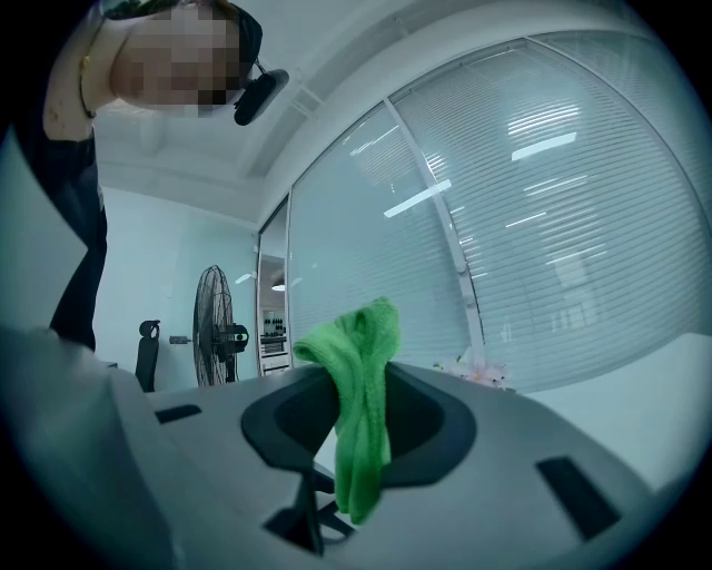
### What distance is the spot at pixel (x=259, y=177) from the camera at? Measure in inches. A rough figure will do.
Roughly 81 inches.

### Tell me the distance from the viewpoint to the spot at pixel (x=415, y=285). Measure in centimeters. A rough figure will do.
About 57 centimeters.

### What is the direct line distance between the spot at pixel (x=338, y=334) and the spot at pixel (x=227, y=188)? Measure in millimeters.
Estimated: 2640 millimeters.

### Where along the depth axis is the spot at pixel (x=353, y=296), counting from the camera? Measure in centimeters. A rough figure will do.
Around 74 centimeters.

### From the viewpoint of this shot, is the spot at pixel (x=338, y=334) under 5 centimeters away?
No

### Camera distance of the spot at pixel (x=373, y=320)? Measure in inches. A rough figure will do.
I'd estimate 4 inches.

